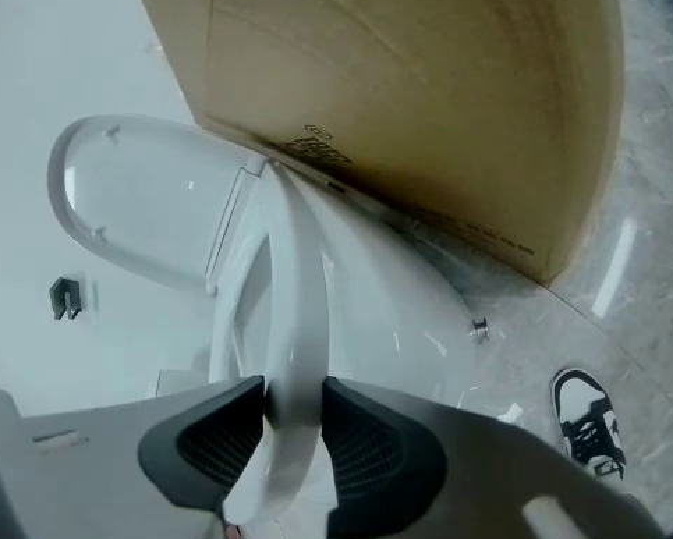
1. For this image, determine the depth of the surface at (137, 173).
approx. 32.0 centimetres
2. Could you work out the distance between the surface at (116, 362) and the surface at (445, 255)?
approx. 156.3 centimetres
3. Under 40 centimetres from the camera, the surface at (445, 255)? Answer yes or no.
no
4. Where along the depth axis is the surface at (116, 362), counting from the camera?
approx. 69.3 centimetres
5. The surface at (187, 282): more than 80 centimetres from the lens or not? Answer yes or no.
no
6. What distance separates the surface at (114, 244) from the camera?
approx. 36.3 centimetres
